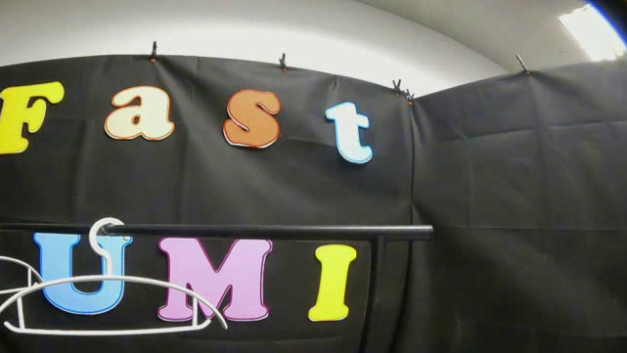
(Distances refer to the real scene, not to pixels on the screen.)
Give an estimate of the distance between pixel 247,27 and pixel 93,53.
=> It's about 0.71 m.
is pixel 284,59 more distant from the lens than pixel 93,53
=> Yep
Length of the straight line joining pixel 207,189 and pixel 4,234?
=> Best guess: 0.70 m.
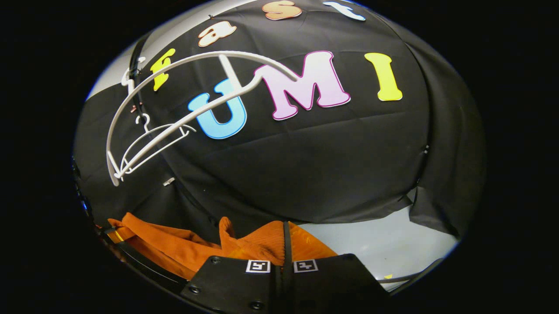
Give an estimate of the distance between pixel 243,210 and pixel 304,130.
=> It's about 0.79 m.
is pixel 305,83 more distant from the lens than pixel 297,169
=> Nope
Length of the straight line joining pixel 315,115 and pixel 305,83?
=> Best guess: 0.16 m.
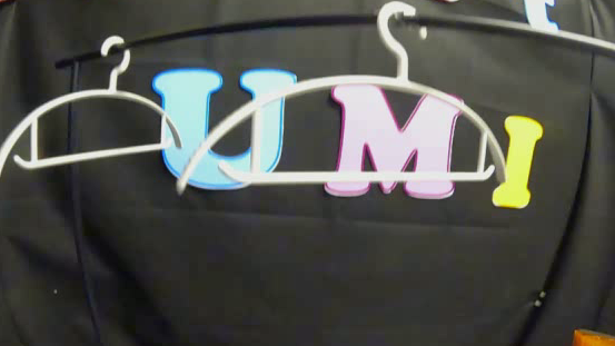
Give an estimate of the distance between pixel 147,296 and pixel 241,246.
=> It's about 0.31 m.
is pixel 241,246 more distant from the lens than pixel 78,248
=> Yep
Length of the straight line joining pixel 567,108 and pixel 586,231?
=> Best guess: 0.50 m.
